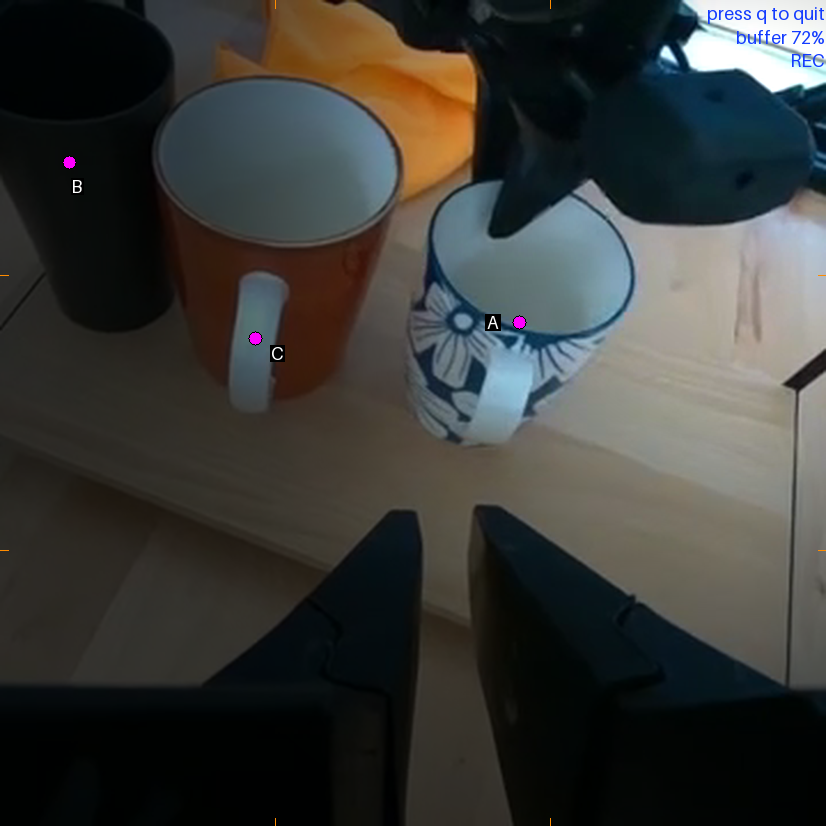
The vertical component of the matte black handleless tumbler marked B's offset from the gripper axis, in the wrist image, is 5.2 cm up.
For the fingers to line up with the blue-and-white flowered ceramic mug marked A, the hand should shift 4.7 cm right.
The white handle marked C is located 16.6 cm from the end effector's fingertips.
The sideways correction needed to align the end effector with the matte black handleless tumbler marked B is 12.1 cm left.
